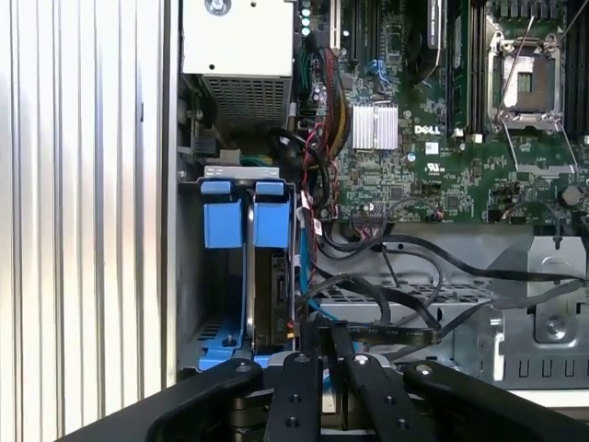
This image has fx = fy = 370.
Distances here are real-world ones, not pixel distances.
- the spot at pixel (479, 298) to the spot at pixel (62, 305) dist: 387 millimetres
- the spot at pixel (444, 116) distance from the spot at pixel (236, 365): 342 millimetres
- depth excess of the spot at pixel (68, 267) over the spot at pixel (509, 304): 106 millimetres
